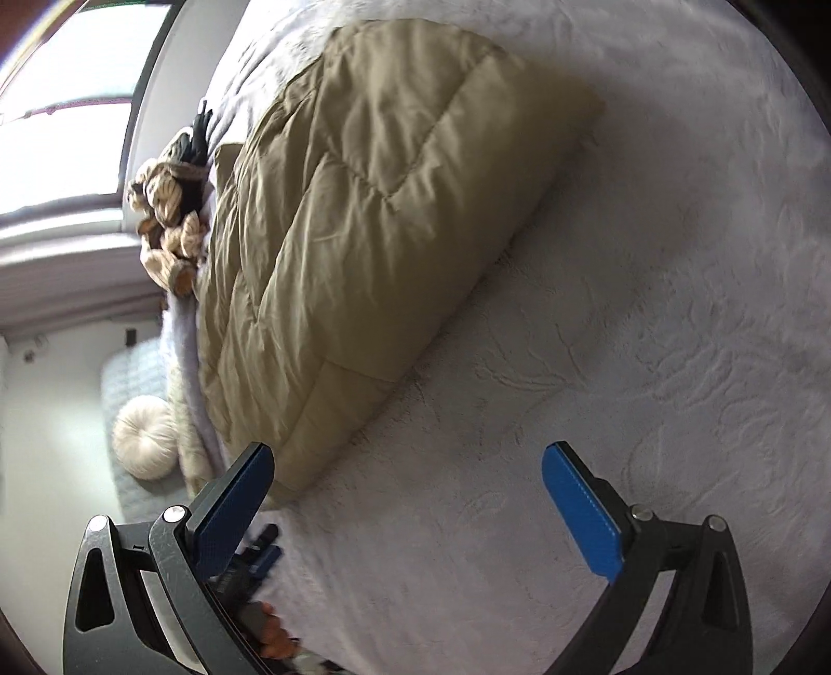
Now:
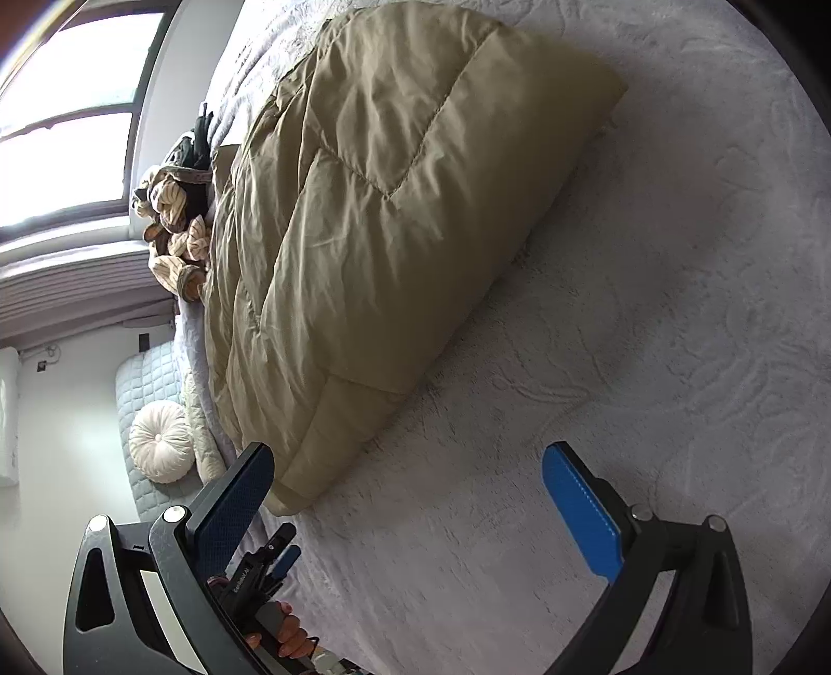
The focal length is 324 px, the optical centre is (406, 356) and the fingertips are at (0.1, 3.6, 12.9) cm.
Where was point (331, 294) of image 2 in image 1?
[332, 286]
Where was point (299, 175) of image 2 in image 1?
[305, 175]
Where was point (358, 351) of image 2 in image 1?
[353, 339]
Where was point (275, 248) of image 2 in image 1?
[277, 243]
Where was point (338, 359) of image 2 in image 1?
[335, 346]
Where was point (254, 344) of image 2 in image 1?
[251, 334]
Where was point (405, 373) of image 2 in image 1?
[395, 362]
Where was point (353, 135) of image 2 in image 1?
[358, 142]
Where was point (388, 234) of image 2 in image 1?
[387, 232]
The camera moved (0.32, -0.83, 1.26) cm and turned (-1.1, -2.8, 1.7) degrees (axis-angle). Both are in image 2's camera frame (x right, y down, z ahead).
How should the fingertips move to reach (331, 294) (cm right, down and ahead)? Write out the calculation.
Match in image 1: (332, 286)
Lens distortion: small
Without the rotation = (332, 286) rotated by (1.1, 2.8, -1.7) degrees = (346, 282)
Parallax in x = 346 - 331 = 15 px
Pixels from centre = 346 - 406 = -60 px
Depth = (focal length * move right - pixels from centre * move ahead) / parallax = (324 * 0.32 - (-60) * 1.26) / 15 = (103.68 - (-75.6)) / 15 = 179.28 / 15 = 12.0 cm
Right of the camera = (x - centre x) * depth / focal length = (331 - 406) * 12.0 / 324 = -2.8 cm
Down from the camera = (y - centre y) * depth / focal length = (294 - 356) * 12.0 / 324 = -2.3 cm
Offset = (right, down, depth) - fingertips = (-2.8, -2.3, 12.0) - (0.1, 3.6, 12.9) = (-2.9, -5.9, -0.9) cm
Would the fingertips close on that exact spot? no
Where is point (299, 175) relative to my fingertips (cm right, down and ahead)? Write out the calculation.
Match in image 1: (305, 175)
Lens distortion: significant, but it mostly cancels in the depth
Without the rotation = (305, 175) rotated by (1.1, 2.8, -1.7) degrees = (316, 172)
Parallax in x = 316 - 299 = 17 px
Pixels from centre = 316 - 406 = -90 px
Depth = (focal length * move right - pixels from centre * move ahead) / parallax = (324 * 0.32 - (-90) * 1.26) / 17 = (103.68 - (-113.4)) / 17 = 217.08 / 17 = 12.8 cm
Right of the camera ≈ -5.0 cm
Down from the camera ≈ -8.5 cm
Offset = (right, down, depth) - fingertips = (-5.0, -8.5, 12.8) - (0.1, 3.6, 12.9) = (-5.1, -12.1, -0.1) cm
Would the fingertips close on that exact spot? no
